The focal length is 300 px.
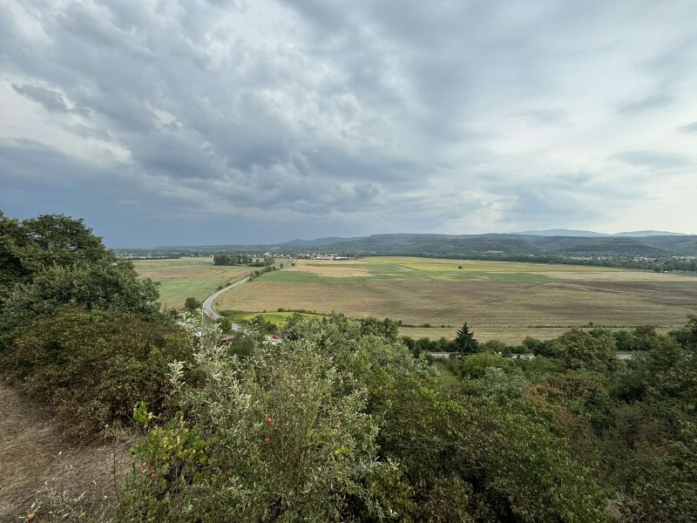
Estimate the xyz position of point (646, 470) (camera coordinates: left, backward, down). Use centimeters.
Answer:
(-859, -874, 601)

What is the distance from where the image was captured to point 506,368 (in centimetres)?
3328

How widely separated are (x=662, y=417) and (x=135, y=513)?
24.7 m

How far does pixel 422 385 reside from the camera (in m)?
10.9

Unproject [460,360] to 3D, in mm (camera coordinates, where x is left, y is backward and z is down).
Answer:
(-14767, -40062, 13043)

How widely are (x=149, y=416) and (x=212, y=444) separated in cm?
116

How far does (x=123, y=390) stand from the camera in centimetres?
852

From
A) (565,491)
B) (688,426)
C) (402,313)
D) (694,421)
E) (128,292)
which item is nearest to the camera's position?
(565,491)

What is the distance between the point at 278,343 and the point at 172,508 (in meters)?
5.29

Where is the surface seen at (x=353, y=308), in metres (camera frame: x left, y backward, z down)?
(-1.07, -67.94, 10.43)

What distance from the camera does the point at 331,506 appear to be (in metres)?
4.81

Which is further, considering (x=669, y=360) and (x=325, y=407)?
(x=669, y=360)

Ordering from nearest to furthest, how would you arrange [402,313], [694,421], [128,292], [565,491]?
[565,491] → [694,421] → [128,292] → [402,313]

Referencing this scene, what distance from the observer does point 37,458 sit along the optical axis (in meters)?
7.52

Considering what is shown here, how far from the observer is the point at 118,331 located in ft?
41.0

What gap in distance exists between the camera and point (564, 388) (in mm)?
23172

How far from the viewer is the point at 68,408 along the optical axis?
27.8 ft

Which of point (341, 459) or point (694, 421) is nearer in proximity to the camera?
point (341, 459)

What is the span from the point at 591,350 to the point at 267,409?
4184cm

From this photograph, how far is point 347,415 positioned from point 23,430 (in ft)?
32.9

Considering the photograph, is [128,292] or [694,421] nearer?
[694,421]

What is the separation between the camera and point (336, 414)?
5.48 meters

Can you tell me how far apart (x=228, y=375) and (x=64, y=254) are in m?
27.9
